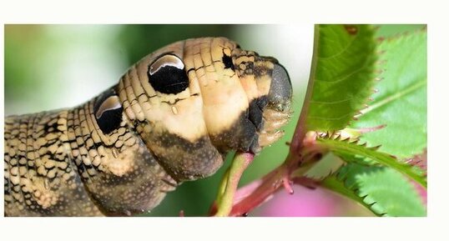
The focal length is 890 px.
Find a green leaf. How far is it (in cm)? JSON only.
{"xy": [400, 98], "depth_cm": 10.6}
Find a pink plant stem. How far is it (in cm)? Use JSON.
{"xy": [233, 183], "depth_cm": 9.3}
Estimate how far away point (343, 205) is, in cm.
11.7
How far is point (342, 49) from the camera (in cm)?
9.0
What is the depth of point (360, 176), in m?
0.10
